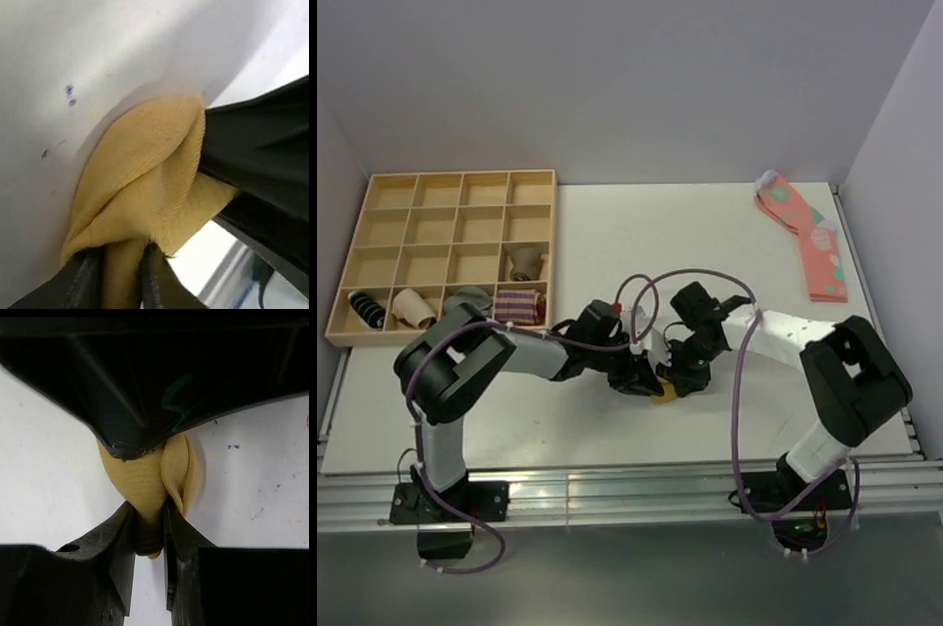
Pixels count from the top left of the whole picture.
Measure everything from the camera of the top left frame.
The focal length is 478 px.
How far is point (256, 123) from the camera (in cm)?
14.7
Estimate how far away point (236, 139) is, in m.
0.143
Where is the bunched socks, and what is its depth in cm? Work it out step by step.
Position in the image: (138, 181)
Edge pixels: (86, 163), (187, 239)
Apparent size = √((187 − 86)² + (239 − 163)²) = 126 px
Real size ≈ 3.7 cm
Depth = focal length × real size ÷ apparent size = 478 × 3.7 ÷ 126 = 14.0 cm
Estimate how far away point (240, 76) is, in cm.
20.2
